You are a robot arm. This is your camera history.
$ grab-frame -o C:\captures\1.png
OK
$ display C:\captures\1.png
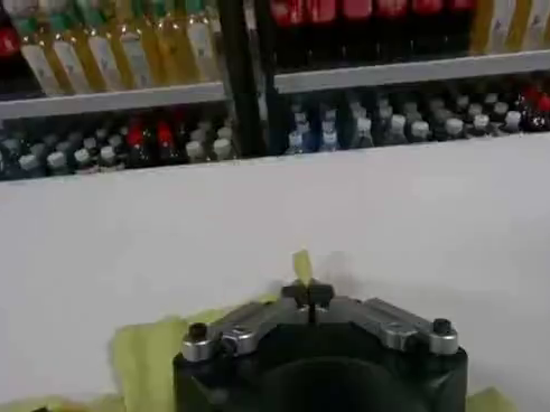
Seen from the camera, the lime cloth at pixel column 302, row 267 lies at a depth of 249mm.
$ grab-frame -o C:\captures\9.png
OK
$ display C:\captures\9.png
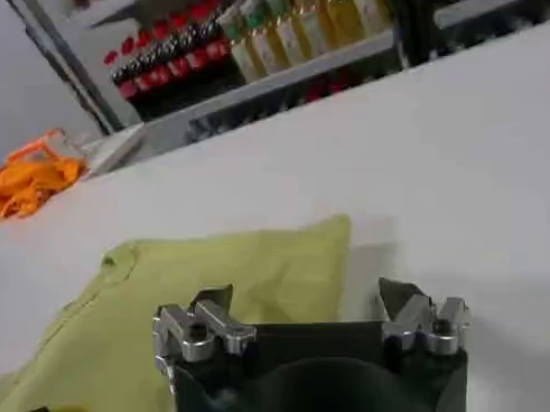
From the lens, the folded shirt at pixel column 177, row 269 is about 343mm away.
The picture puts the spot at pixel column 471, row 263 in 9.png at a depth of 216mm.
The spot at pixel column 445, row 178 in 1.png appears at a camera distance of 311mm.
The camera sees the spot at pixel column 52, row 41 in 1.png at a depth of 835mm.
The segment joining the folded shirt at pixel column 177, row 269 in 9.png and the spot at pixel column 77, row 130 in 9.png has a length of 2253mm.
